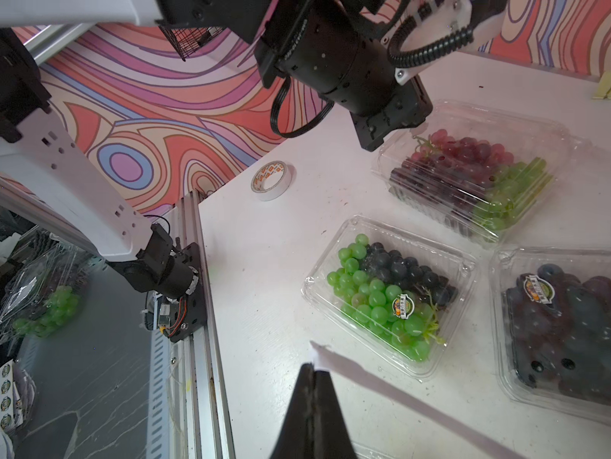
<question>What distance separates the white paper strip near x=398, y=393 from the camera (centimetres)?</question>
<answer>Roughly 27.9 cm</answer>
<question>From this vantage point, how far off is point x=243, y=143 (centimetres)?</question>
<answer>Roughly 71.7 cm</answer>
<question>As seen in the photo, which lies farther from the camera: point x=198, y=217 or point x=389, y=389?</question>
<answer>Point x=198, y=217</answer>
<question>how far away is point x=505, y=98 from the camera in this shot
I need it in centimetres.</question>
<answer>Roughly 44.1 cm</answer>
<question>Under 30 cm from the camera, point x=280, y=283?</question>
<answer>No</answer>
